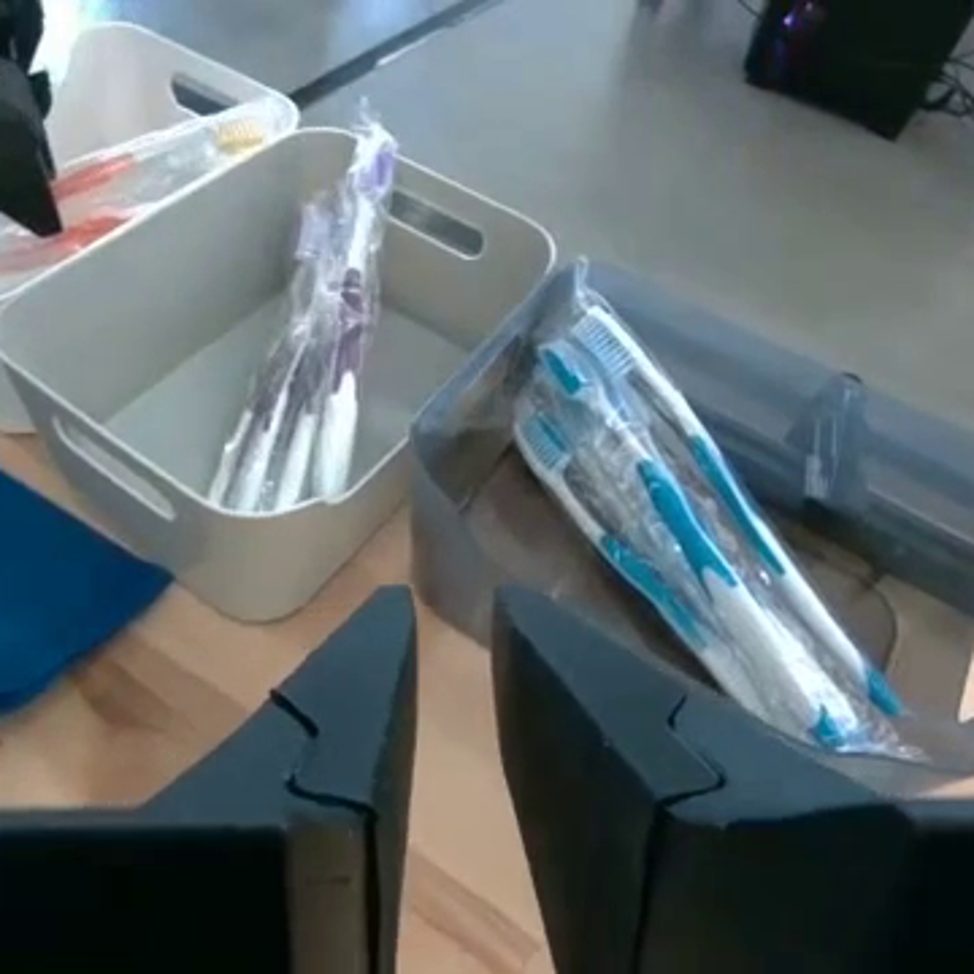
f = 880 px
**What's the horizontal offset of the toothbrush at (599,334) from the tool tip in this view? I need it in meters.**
0.072 to the right

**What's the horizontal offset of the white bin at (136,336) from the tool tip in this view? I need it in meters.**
0.117 to the left

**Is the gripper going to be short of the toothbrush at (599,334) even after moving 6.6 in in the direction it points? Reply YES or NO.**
YES

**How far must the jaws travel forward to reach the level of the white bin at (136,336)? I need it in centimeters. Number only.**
27.4

